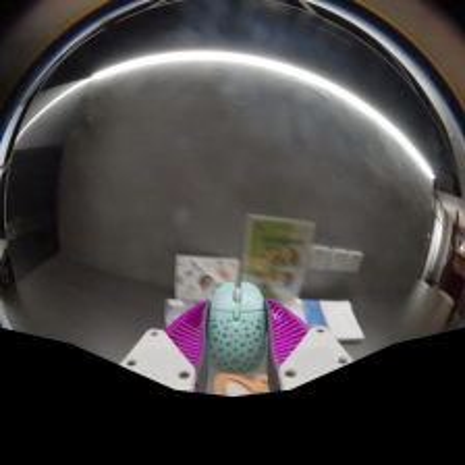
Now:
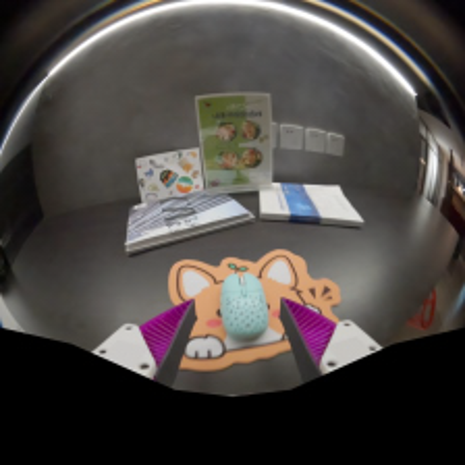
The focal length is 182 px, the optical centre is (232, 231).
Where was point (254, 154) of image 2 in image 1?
[287, 277]
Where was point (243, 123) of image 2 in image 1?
[285, 249]
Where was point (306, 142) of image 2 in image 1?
[331, 262]
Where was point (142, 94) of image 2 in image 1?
[194, 186]
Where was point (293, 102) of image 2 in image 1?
[328, 225]
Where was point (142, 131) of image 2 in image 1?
[187, 228]
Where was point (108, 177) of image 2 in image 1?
[143, 257]
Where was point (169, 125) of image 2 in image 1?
[215, 231]
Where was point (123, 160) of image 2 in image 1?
[162, 248]
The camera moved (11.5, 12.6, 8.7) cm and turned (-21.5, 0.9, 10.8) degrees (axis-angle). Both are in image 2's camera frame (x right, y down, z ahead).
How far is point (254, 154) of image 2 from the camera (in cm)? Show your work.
Match in image 1: (287, 277)
Lens distortion: too large to triangulate
Estimated depth ≈ 50.5 cm
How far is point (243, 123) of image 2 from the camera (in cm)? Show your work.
Match in image 1: (285, 249)
Lens distortion: too large to triangulate
Estimated depth ≈ 45.0 cm
